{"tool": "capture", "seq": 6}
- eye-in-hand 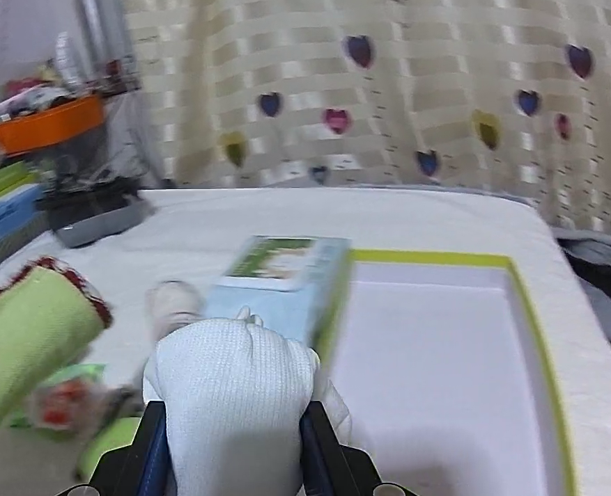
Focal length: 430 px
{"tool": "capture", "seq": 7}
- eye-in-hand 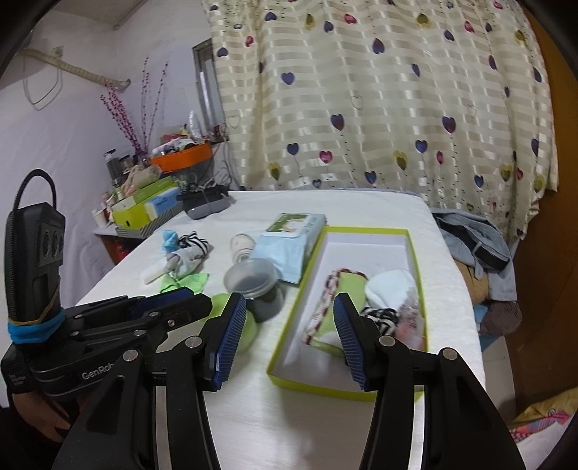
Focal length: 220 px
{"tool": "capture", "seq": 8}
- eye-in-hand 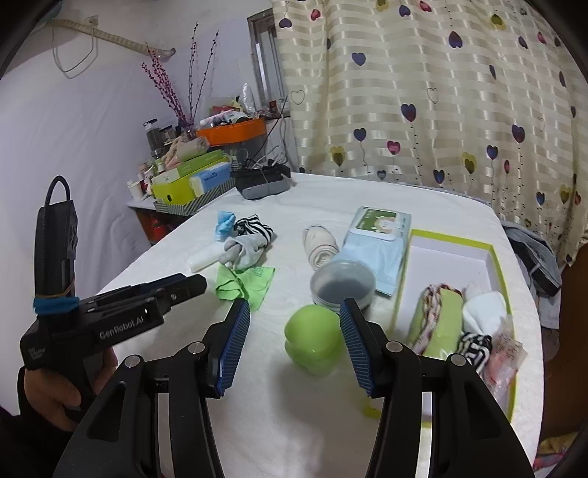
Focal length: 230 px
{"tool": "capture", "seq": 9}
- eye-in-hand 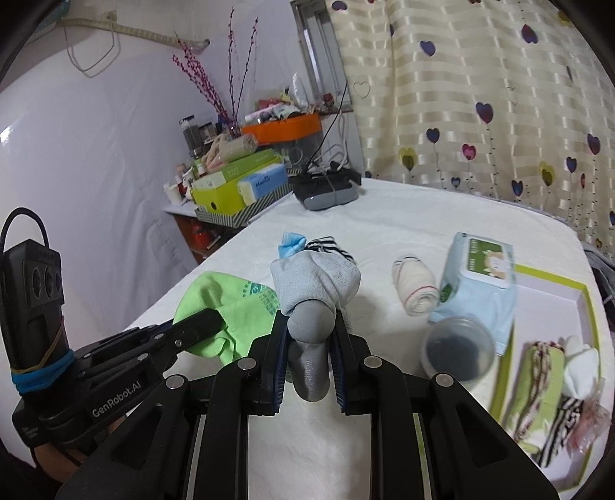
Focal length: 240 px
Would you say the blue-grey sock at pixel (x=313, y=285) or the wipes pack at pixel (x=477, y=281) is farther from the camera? the wipes pack
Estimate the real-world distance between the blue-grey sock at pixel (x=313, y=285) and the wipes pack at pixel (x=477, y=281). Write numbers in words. nineteen centimetres
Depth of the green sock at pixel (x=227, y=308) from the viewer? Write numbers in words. seventeen centimetres
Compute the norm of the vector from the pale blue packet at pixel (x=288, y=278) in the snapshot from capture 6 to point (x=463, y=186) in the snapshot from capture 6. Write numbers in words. fifty-seven centimetres
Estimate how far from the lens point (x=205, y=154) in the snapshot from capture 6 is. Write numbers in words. seventy-nine centimetres
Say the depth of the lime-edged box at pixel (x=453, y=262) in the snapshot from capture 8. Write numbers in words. twenty-nine centimetres
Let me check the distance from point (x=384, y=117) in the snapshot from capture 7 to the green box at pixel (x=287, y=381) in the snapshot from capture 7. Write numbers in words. seventy-nine centimetres
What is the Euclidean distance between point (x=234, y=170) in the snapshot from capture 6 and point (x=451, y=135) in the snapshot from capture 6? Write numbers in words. forty-one centimetres
